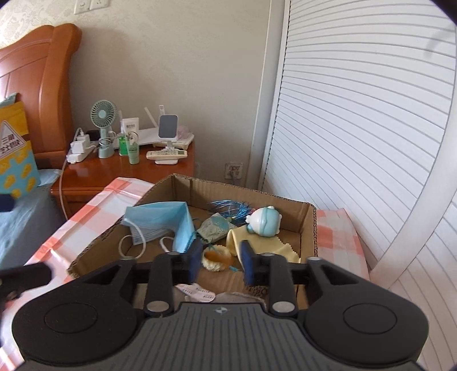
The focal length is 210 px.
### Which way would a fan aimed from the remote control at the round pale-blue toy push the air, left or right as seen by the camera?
right

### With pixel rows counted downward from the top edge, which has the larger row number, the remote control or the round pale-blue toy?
the round pale-blue toy

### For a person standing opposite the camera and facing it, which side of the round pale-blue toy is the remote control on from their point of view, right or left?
right

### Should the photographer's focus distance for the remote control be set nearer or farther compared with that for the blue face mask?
farther

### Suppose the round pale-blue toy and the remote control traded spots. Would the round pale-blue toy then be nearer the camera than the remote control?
no

